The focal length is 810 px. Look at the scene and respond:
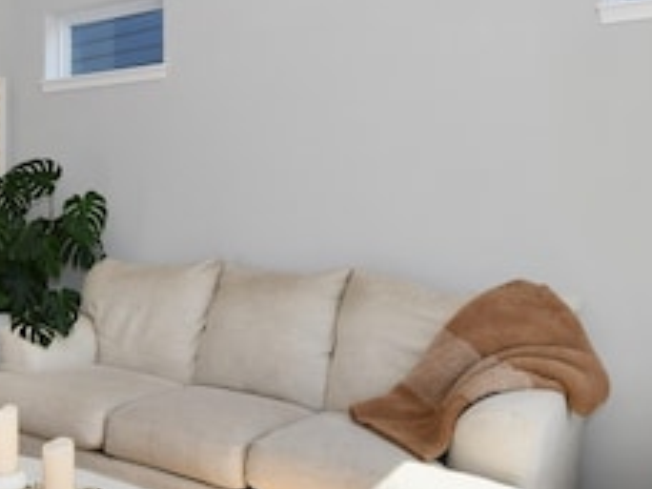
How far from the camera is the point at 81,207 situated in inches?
160

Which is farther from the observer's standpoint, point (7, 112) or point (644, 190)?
point (7, 112)

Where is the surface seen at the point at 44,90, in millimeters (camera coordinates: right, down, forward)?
(-1617, -898, 4412)

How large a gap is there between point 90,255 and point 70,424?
4.04 feet

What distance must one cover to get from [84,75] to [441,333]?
2.49m

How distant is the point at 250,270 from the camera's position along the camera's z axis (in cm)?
377

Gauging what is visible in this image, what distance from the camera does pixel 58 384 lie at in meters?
3.22

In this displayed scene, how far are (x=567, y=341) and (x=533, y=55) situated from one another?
3.59 feet

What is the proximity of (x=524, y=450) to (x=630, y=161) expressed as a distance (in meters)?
1.21

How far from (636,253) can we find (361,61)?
127 centimetres

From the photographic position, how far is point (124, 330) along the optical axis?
365 cm

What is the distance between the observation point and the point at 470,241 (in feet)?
11.5

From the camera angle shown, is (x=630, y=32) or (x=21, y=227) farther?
(x=21, y=227)

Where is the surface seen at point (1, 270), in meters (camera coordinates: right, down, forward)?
(-1.59, 0.13, 3.74)

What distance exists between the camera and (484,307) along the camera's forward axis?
312 centimetres

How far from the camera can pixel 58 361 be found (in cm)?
347

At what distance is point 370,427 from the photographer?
2.95 m

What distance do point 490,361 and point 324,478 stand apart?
69cm

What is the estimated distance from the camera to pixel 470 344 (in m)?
3.04

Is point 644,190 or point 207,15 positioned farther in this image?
point 207,15

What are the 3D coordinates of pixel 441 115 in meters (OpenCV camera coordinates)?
(0.42, -0.53, 3.54)
